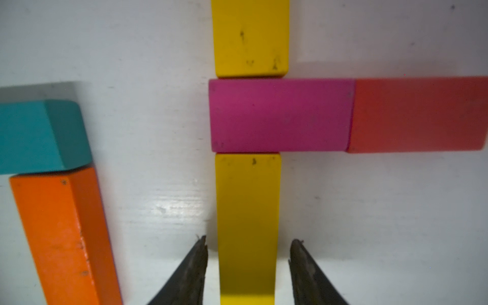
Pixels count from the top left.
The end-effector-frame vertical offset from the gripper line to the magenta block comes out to 0.068 meters up.
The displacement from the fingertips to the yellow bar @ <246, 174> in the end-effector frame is 0.003 meters to the left, 0.043 meters up and 0.006 meters forward.
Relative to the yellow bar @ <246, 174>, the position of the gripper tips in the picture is lower.
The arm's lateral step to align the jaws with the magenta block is 0.006 meters to the right.
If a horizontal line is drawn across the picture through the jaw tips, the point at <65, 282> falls below it.
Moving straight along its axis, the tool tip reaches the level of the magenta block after 0.011 meters.
